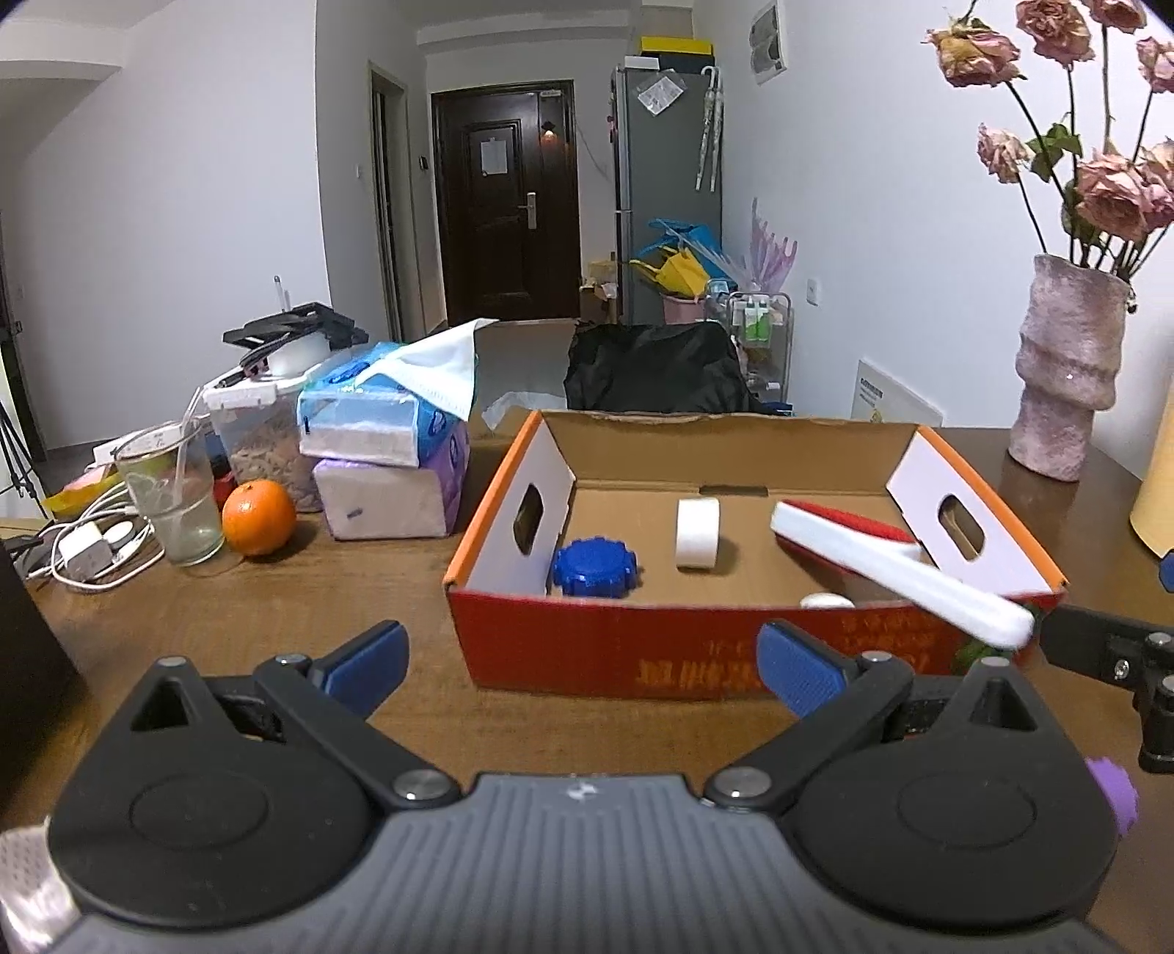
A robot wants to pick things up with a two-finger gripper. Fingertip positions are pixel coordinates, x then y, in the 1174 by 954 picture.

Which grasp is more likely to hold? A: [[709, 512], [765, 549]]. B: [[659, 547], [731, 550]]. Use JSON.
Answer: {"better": "B", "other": "misses"}

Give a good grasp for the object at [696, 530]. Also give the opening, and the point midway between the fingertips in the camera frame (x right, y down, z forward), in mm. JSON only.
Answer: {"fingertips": [[660, 547], [730, 550]], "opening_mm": 46, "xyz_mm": [73, 39, 356]}

